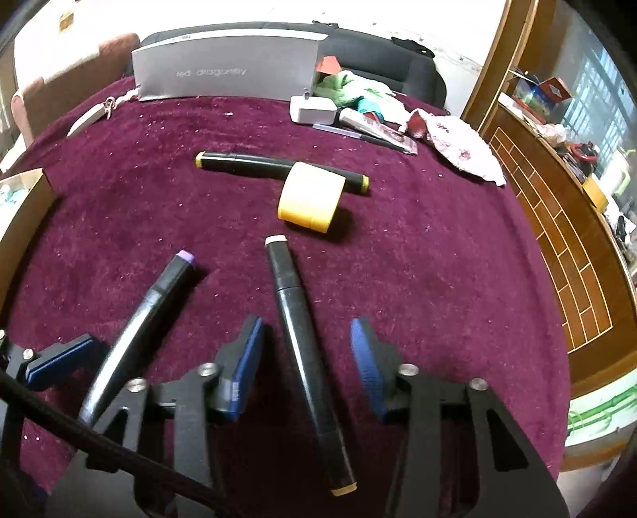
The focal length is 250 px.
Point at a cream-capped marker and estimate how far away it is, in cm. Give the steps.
Location: (303, 343)
Edge pixels: (293, 369), (323, 361)
Size in the image = √((323 − 293)² + (369 − 361)²) = 31 px
True size ≈ 1.4 cm
Depth = focal length × true size / size in the image = 250 × 1.4 / 31 = 11.3 cm
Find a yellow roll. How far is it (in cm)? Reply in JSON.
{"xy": [311, 197], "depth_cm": 13.5}
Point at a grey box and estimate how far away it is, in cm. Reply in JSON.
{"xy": [227, 72], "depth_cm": 23.8}
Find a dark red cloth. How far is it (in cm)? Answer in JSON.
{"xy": [438, 279], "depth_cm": 15.8}
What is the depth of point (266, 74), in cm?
24.2
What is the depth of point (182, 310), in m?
0.12
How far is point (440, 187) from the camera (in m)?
0.22
